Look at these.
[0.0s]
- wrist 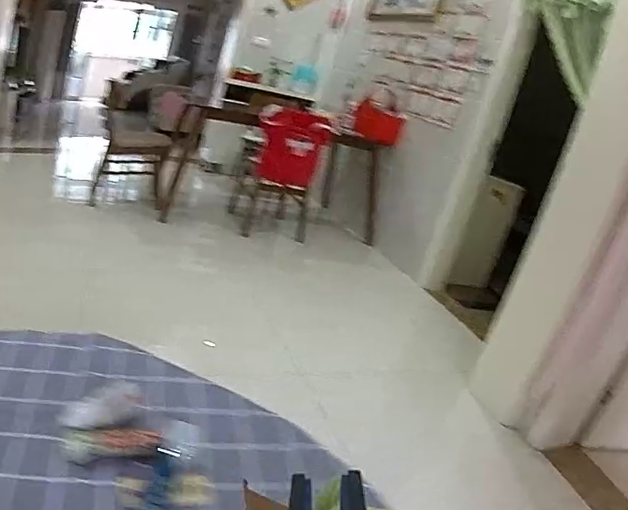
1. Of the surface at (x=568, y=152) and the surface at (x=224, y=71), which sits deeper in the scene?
The surface at (x=224, y=71) sits farther back.
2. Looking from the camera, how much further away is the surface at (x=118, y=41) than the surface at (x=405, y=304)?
by 1.73m
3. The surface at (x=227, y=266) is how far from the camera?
Approximately 2.41m.
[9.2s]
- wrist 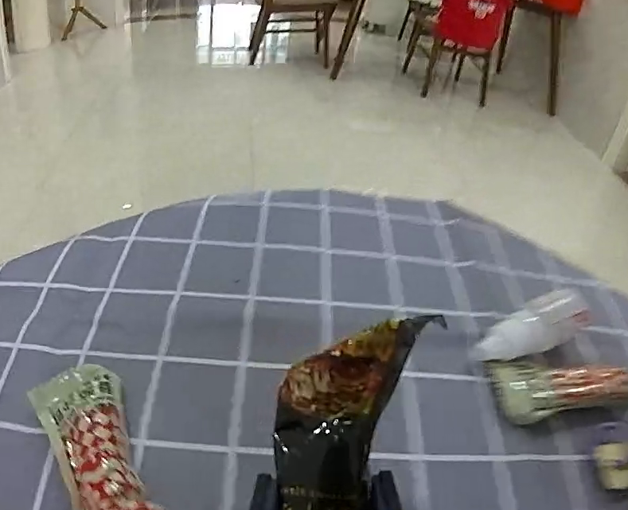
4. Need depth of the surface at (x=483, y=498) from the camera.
It's about 0.14m away.
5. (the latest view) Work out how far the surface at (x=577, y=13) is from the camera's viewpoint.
It's about 2.42m away.
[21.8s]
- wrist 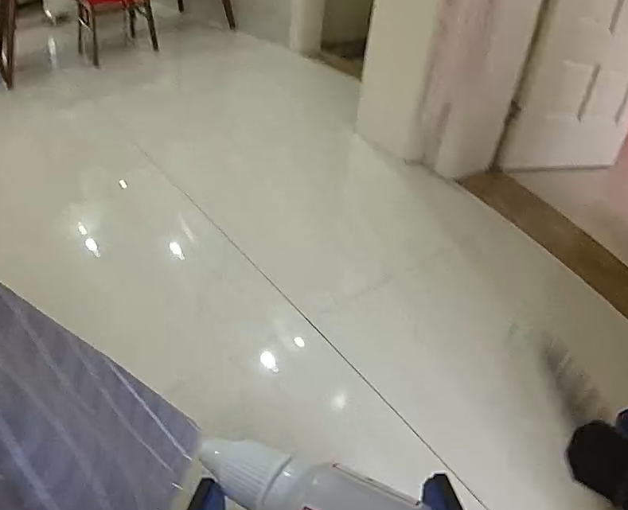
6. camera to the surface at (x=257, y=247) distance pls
It's 1.27m away.
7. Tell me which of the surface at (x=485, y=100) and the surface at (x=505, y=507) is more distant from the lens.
I think the surface at (x=485, y=100).
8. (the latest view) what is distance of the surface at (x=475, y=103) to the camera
Estimated at 1.47m.
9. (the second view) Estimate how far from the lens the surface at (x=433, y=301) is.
Estimated at 0.22m.
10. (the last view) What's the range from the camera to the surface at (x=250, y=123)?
The surface at (x=250, y=123) sits about 1.83m away.
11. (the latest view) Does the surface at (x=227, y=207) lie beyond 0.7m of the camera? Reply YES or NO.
YES
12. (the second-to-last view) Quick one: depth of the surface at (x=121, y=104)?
Depth: 2.16m.
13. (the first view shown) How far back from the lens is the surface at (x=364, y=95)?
Roughly 3.61m.
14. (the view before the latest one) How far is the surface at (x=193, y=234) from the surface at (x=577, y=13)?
About 3.12m, straight-line.
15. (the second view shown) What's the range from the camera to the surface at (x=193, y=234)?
Around 0.24m.
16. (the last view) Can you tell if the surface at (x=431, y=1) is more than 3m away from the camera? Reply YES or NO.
NO
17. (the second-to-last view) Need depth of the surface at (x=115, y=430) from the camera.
The surface at (x=115, y=430) sits about 0.15m away.
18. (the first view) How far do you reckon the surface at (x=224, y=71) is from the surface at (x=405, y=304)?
approx 2.83m
